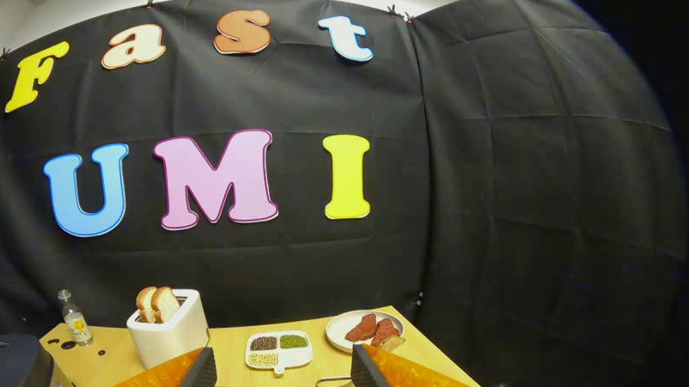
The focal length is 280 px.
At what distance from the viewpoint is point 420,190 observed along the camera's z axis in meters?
1.090

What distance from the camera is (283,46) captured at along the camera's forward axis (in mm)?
844

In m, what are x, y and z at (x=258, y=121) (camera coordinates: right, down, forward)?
(-0.257, -0.263, 0.812)

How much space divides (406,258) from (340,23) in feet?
3.621

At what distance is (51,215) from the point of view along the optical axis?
47.8cm

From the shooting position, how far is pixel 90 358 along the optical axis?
35.1 cm

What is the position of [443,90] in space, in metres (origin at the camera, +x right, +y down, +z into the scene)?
(0.433, -0.489, 1.033)

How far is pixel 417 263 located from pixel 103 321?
121.7 cm

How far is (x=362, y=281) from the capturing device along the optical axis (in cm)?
97.6

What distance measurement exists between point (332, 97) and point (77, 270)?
3.540 feet

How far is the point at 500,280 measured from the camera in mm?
821

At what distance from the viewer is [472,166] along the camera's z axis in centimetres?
96.0

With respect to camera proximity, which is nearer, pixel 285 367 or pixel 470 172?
pixel 285 367

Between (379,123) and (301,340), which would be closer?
(301,340)

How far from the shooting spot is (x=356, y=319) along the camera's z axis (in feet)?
2.328

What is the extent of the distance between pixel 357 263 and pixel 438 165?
0.540 meters

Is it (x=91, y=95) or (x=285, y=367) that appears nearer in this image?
(x=285, y=367)
